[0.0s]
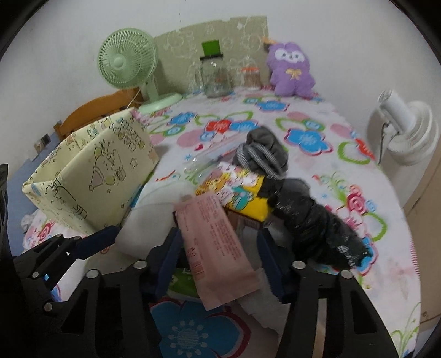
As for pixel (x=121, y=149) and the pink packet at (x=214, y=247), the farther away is pixel (x=121, y=149).
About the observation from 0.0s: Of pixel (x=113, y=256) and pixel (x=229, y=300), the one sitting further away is pixel (x=113, y=256).
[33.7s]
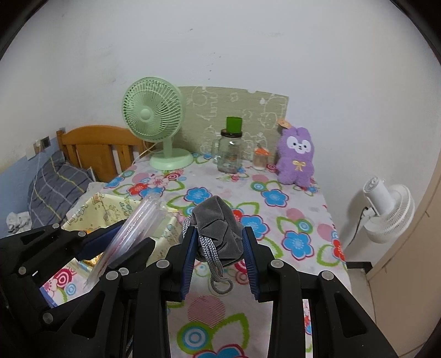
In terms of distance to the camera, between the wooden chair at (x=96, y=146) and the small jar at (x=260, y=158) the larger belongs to the wooden chair.
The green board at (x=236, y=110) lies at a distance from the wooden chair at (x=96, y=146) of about 0.806 m.
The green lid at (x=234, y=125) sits 0.494 m from the camera.
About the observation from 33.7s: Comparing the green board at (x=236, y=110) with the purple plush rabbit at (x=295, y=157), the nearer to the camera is the purple plush rabbit.
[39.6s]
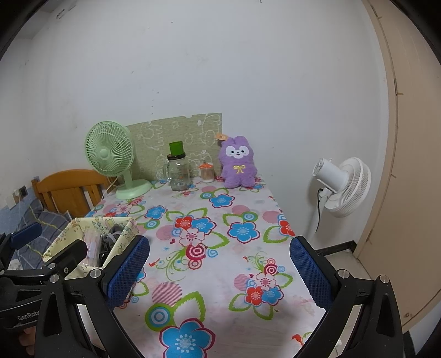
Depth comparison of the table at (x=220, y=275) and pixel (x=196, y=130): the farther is pixel (x=196, y=130).
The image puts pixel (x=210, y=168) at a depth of 0.680 m.
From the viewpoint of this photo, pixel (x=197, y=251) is 0.357 m away.
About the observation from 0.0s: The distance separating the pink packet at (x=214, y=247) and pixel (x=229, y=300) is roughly 0.037 m.
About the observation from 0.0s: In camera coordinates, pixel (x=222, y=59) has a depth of 0.388 m.
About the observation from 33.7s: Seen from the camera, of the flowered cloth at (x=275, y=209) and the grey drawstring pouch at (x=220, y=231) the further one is the flowered cloth.
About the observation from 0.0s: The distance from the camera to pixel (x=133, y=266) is 0.072 m.
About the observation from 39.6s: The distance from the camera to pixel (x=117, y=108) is 0.624 m.
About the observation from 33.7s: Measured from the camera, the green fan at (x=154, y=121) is 0.441 m away.
